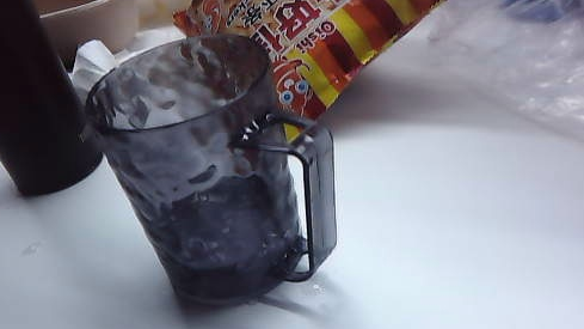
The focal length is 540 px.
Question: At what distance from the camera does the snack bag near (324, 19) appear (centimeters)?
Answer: Roughly 33.5 cm from the viewpoint.

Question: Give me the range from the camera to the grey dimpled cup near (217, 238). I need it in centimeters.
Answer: Its depth is about 22.7 cm.

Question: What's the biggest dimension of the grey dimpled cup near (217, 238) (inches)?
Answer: I'd put the grey dimpled cup near (217, 238) at 4.7 in.

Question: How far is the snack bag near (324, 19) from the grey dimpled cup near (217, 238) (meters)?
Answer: ~0.183 m

